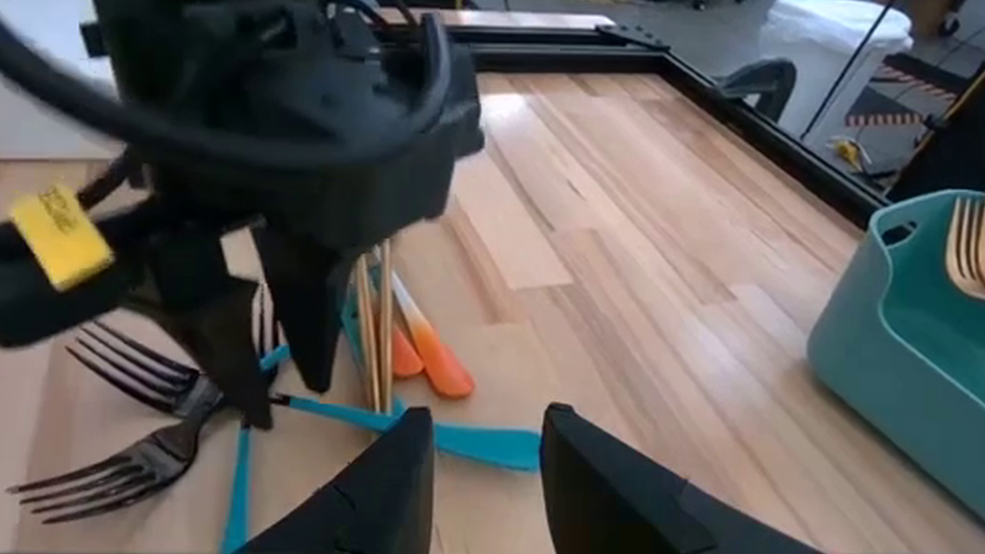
<question>Would shifting the gripper slightly leftward, as seen by the camera, bring it nearer to the gold fork at pixel (969, 245)?</question>
<answer>No.</answer>
<question>If a pan meant to centre the gold fork at pixel (969, 245) went the right way but far too far, which edge of the view would the gold fork at pixel (969, 245) drift toward, right or left?</question>
<answer>Left.</answer>
